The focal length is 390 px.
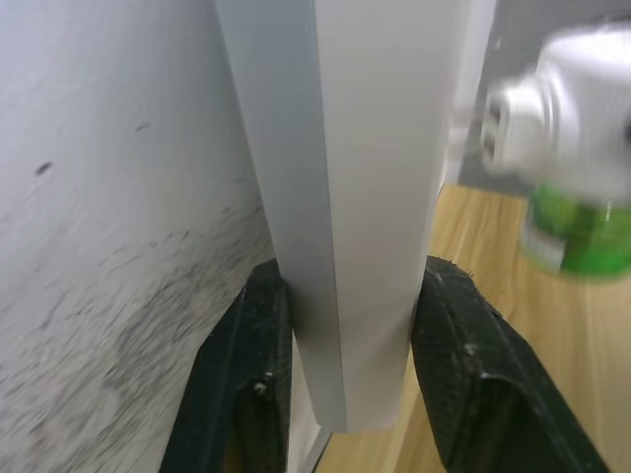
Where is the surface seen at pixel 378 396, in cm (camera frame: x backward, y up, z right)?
(-10.1, -4.2, 1.7)

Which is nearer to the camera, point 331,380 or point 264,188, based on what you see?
point 264,188

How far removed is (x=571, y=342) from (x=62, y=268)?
42.0 cm

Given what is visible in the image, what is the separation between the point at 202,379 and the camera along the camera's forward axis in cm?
6.1

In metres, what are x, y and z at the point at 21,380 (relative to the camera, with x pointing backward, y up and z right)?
(-0.070, -0.027, -0.053)

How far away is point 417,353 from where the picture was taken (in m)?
0.079

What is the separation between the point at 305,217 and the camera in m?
0.066

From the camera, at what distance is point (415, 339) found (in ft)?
0.267

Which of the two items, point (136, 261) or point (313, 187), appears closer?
point (313, 187)

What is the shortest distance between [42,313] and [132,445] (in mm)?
48

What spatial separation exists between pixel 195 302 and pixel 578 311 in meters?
0.417

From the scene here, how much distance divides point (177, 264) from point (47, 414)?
0.128 ft

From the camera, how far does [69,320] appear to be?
75 mm

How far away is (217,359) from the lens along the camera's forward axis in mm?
63

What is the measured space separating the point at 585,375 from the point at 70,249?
0.402 meters

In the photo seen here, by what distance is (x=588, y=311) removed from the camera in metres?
0.387

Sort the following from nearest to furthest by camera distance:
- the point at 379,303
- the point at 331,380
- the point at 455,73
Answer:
the point at 455,73 < the point at 379,303 < the point at 331,380

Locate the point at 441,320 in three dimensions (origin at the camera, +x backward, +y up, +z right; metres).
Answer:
(-0.068, -0.015, 0.022)

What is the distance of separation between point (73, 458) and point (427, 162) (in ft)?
0.310

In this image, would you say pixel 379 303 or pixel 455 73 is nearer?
pixel 455 73

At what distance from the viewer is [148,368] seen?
96 millimetres

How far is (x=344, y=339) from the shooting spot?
84 mm

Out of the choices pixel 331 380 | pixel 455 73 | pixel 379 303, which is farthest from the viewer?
pixel 331 380
